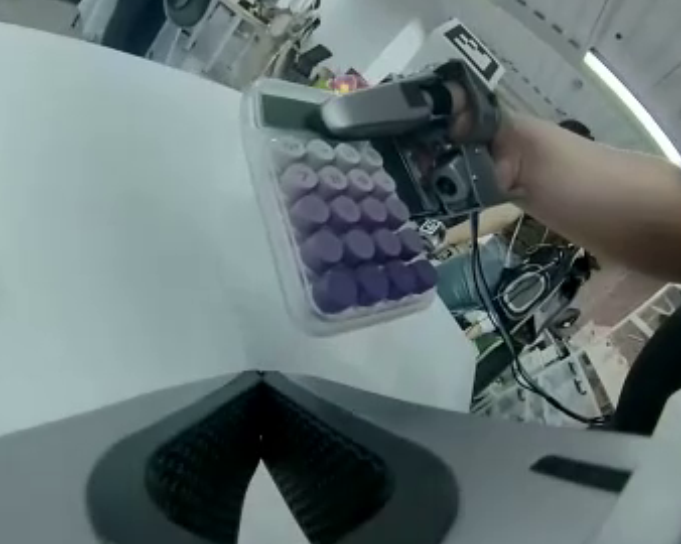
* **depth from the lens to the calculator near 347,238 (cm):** 13.4
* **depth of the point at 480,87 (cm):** 20.0
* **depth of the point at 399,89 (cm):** 18.3
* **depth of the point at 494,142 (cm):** 23.2
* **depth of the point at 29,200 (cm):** 11.8
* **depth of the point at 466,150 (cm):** 22.1
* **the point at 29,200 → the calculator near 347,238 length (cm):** 18.9
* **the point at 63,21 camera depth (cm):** 122.5
